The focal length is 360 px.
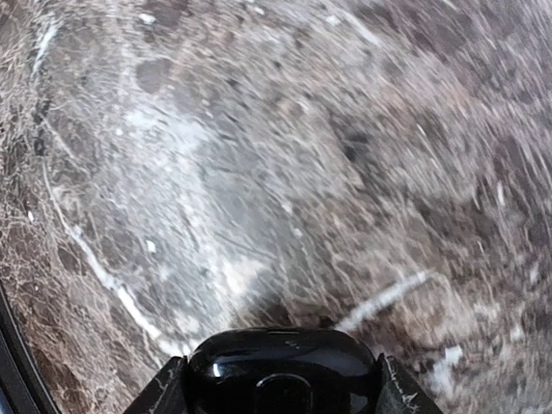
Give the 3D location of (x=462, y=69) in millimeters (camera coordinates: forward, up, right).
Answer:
(106, 48, 65)

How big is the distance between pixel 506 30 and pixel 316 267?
0.370 ft

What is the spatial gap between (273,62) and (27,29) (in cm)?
15.0

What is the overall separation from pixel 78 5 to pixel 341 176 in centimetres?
15.4

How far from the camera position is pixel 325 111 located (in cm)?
11.5

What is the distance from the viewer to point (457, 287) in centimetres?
10.5

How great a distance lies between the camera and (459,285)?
105 millimetres

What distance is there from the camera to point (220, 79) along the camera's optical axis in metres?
0.123

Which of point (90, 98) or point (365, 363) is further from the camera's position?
point (90, 98)

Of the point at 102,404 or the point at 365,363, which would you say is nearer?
the point at 365,363

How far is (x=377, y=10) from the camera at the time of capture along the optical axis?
0.112 metres

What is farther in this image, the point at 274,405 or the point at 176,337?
the point at 176,337

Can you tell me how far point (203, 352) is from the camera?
8.6 cm

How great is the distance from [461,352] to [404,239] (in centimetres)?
4.6

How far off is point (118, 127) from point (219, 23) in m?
0.057

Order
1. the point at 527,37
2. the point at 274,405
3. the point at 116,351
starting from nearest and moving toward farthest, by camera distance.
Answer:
the point at 274,405 < the point at 527,37 < the point at 116,351

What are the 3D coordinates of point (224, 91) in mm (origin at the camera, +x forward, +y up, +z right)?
(123, 41, -19)

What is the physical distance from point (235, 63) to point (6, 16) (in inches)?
6.68

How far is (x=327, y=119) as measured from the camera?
0.378 ft

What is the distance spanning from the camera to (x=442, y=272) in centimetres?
10.6

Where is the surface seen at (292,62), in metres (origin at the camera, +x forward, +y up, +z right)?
(0.118, 0.051, 0.006)

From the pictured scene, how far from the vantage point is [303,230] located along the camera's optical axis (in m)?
0.116

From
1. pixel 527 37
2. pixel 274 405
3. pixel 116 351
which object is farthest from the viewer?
pixel 116 351
